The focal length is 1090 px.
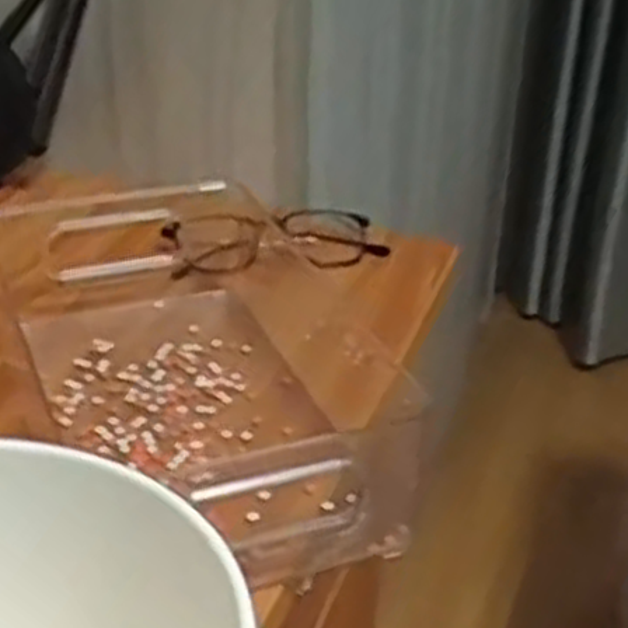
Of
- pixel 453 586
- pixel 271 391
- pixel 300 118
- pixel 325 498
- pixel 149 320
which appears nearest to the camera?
pixel 325 498

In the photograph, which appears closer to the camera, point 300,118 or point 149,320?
point 149,320

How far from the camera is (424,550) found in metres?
1.447

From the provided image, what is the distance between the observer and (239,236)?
70.7 centimetres

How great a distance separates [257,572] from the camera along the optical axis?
0.455 metres

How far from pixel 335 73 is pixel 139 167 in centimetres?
40.7

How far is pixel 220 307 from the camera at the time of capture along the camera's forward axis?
25.42 inches

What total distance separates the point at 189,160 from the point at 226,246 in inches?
4.49

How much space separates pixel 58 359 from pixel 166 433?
0.092 m

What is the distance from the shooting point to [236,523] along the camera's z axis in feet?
1.616

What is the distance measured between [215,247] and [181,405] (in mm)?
173

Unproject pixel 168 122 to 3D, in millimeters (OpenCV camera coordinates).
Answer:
(-101, -133, 778)

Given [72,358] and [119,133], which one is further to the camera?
[119,133]

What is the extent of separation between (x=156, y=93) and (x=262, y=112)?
7.5 cm

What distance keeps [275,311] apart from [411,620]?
81.5 cm

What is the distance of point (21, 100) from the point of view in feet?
2.508

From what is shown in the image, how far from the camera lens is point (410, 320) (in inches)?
27.31

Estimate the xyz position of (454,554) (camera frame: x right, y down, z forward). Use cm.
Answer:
(19.1, 32.5, 146.1)

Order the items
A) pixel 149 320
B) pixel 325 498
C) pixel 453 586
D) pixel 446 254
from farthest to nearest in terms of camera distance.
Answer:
pixel 453 586 > pixel 446 254 > pixel 149 320 > pixel 325 498

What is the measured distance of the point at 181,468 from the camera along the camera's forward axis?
52.3 centimetres

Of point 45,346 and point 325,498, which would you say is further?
point 45,346

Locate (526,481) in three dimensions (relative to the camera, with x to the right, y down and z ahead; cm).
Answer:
(29.9, 23.6, 152.3)

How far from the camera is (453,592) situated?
1450mm
